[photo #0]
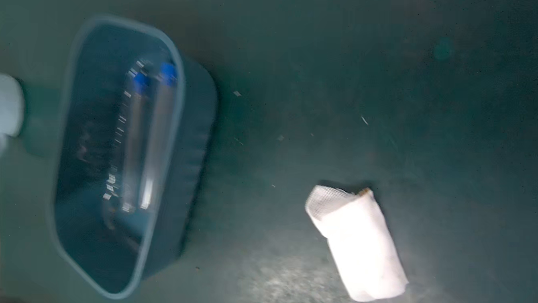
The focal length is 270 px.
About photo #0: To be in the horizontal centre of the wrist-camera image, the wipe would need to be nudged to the left.
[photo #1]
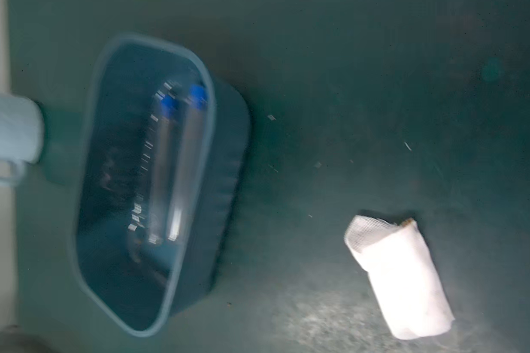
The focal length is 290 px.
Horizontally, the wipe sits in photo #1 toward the right.
